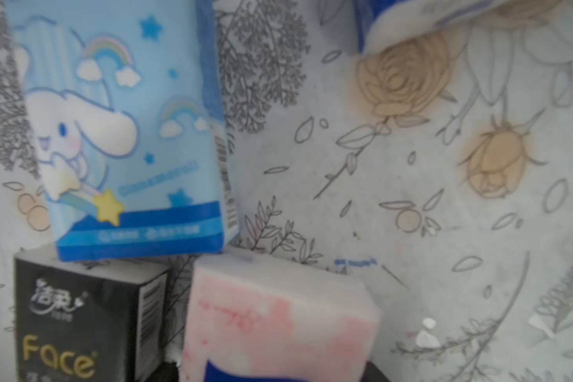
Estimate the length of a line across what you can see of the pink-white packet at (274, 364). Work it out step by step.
True size ≈ 4.7 cm
Edge pixels: (183, 352), (360, 377)
Apparent size = √((360 - 183)² + (377 - 352)²) = 179 px
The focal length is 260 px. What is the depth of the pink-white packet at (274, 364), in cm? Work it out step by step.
Depth = focal length · true size / apparent size = 260 · 4.7 / 179 = 6.8 cm
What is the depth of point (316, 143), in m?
0.087
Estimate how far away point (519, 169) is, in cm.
8.0
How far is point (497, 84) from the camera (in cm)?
7.8
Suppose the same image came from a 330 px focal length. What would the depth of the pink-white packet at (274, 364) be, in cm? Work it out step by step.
Depth = focal length · true size / apparent size = 330 · 4.7 / 179 = 8.7 cm
